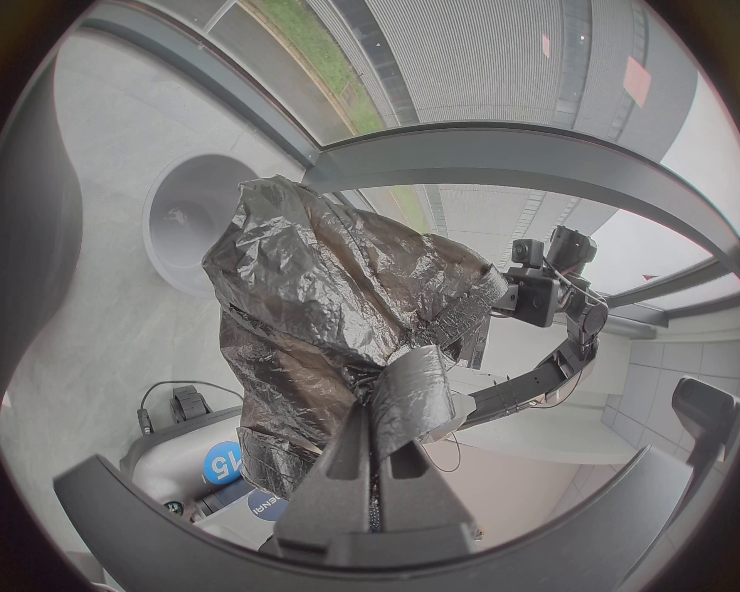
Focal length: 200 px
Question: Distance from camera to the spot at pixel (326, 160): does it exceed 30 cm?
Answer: yes

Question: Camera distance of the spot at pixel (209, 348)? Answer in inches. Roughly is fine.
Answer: The spot at pixel (209, 348) sits about 17 in away.

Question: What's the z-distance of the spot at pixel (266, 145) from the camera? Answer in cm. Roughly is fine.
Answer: The camera is 48 cm from the spot at pixel (266, 145).

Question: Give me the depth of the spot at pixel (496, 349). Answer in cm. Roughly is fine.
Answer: Somewhere near 188 cm.

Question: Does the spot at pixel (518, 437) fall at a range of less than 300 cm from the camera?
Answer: yes

